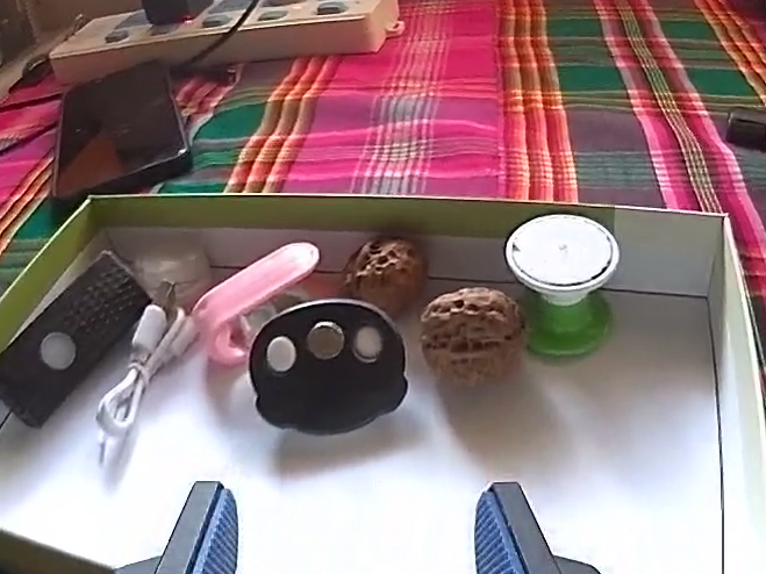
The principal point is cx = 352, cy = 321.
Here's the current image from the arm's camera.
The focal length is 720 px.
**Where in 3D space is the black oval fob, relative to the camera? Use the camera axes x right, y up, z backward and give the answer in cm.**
-0.7, -1.2, -21.2

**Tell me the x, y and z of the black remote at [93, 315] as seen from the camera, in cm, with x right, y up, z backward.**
-9.0, 0.3, -24.1

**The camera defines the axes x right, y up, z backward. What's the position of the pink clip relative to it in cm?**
-2.6, 1.4, -23.2

